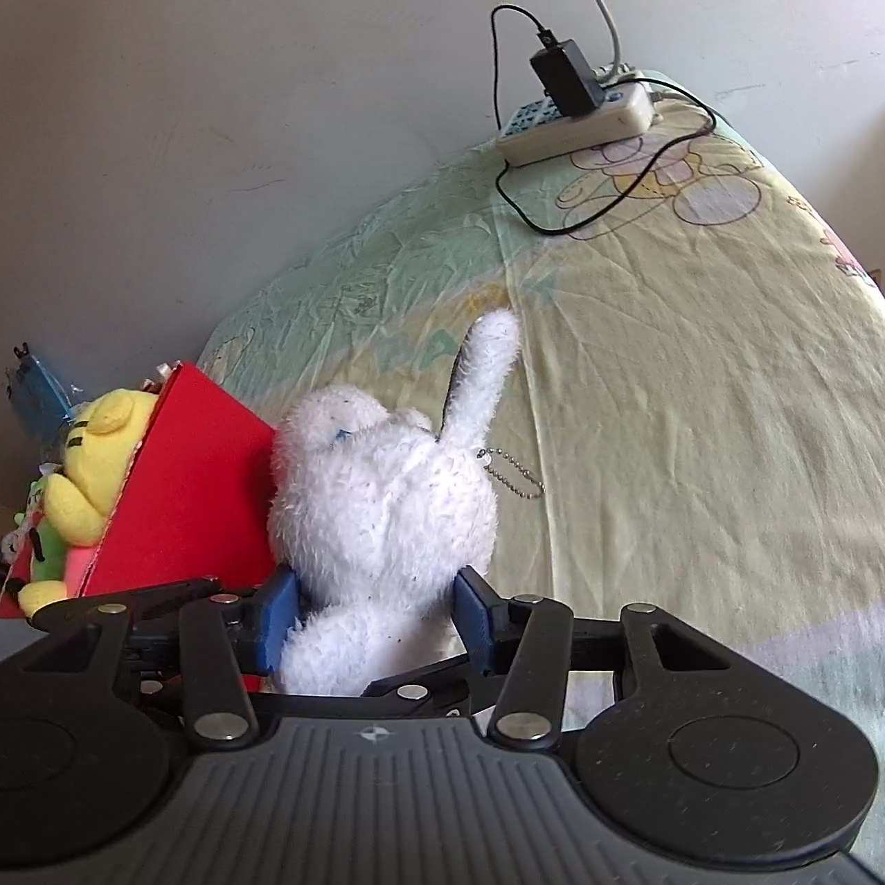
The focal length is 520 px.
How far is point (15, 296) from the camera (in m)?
0.830
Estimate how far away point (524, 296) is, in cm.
33.8
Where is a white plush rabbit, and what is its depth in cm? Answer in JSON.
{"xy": [382, 499], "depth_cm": 13.2}
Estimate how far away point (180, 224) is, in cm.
69.7
